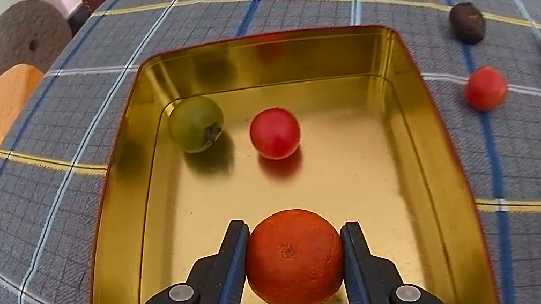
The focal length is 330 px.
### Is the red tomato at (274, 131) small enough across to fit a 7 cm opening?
Yep.

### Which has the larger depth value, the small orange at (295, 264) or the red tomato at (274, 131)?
red tomato

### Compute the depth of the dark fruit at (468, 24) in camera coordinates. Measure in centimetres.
25

